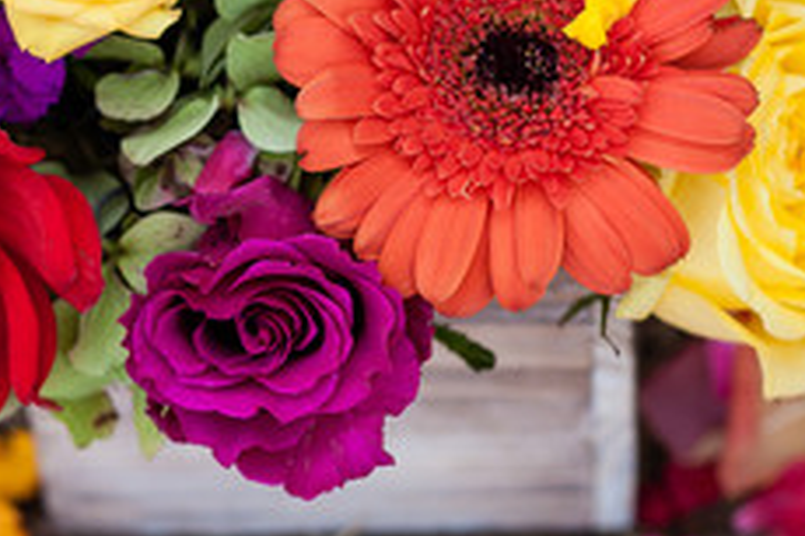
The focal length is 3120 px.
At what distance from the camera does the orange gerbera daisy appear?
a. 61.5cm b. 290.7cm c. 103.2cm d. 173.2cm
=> a
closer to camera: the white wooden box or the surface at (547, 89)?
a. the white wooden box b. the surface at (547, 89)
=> b
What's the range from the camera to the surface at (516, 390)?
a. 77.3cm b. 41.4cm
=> a
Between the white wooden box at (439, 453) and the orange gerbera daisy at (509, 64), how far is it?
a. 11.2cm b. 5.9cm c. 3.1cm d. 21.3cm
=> d
